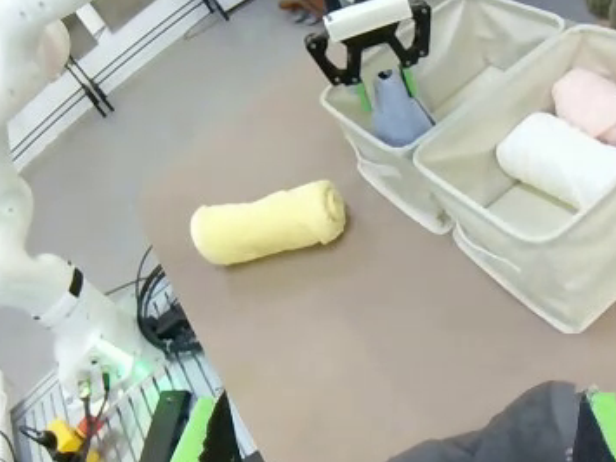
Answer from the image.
Is the yellow roll at 297,217 small enough across to fit a 20cm opening?
Answer: yes
